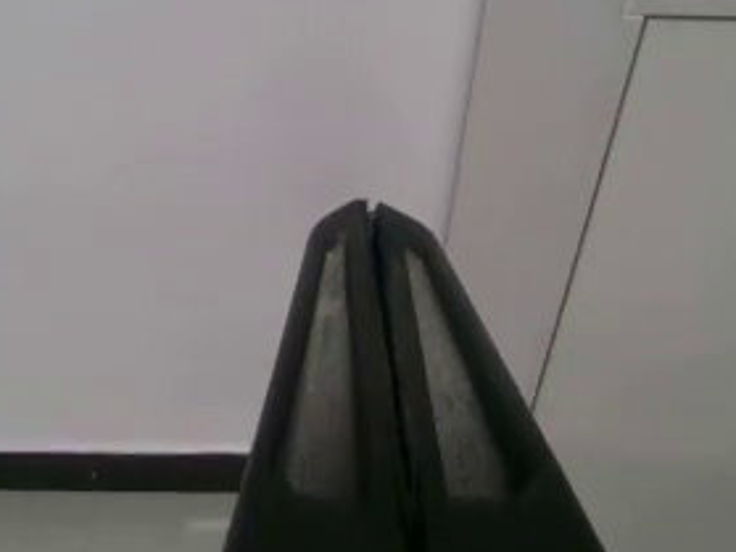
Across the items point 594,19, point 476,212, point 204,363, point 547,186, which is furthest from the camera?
point 204,363

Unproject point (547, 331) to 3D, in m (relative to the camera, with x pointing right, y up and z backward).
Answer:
(0.108, -0.034, -0.540)

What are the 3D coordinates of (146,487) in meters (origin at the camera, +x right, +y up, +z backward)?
(-0.277, -0.262, -1.053)

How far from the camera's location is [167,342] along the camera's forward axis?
2.987ft

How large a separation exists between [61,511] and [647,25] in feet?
2.94

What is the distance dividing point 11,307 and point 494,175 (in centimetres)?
51.4

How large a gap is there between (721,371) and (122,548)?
2.368 ft

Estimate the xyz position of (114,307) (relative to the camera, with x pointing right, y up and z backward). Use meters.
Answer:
(-0.262, -0.033, -0.872)

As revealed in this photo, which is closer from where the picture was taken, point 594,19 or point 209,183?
point 594,19

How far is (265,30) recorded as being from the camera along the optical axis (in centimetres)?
69.0

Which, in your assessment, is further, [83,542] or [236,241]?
[83,542]

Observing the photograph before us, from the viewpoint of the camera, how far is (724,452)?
0.64 metres

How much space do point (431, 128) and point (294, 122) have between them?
0.12 metres

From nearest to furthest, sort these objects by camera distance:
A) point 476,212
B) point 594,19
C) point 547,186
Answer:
point 594,19
point 547,186
point 476,212

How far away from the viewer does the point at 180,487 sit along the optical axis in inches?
41.65

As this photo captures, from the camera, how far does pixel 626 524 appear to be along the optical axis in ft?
2.26

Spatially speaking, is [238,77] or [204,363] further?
[204,363]

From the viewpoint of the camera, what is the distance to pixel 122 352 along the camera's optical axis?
918 mm

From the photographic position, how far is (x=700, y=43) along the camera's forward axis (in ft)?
1.35

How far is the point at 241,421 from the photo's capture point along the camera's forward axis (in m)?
1.00

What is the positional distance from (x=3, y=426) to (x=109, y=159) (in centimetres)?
41.1

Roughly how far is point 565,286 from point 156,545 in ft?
2.28

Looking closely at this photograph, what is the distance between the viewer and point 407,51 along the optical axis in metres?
0.71
